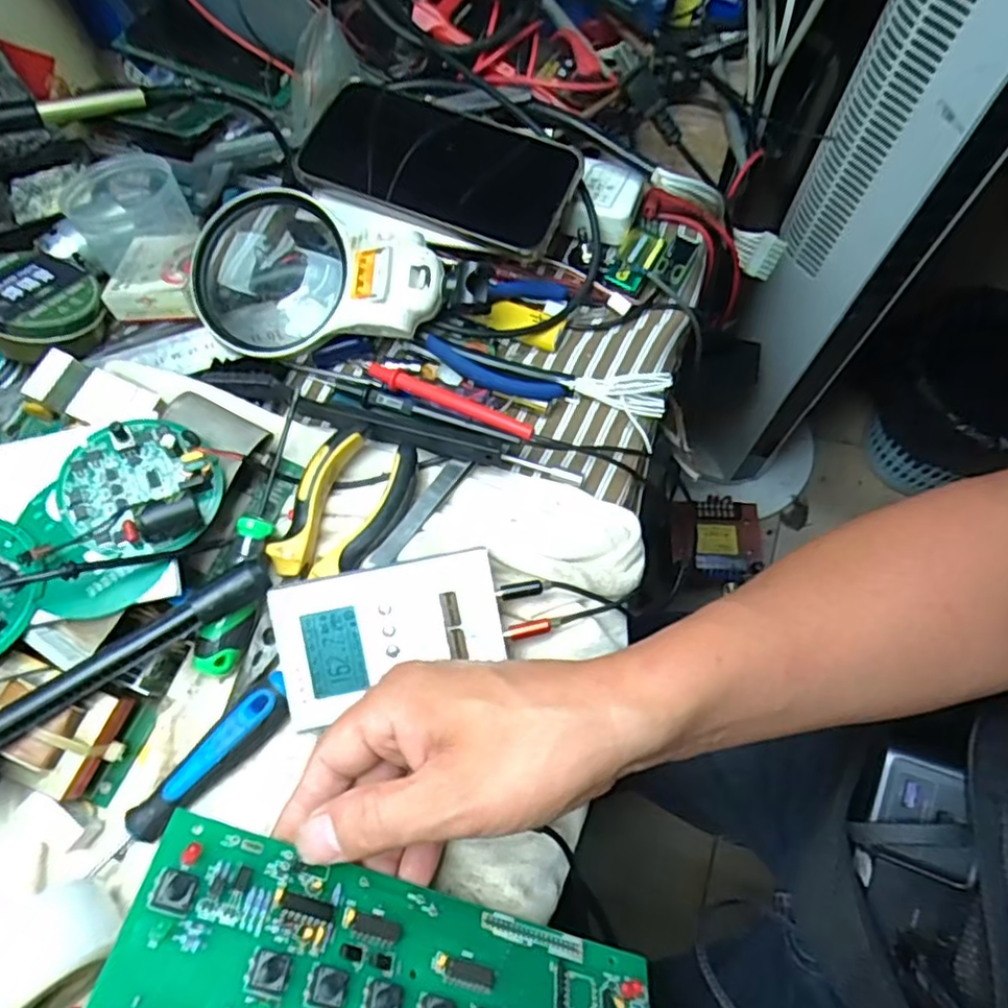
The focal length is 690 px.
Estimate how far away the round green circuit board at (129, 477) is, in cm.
33.2
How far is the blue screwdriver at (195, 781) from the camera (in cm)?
32.3
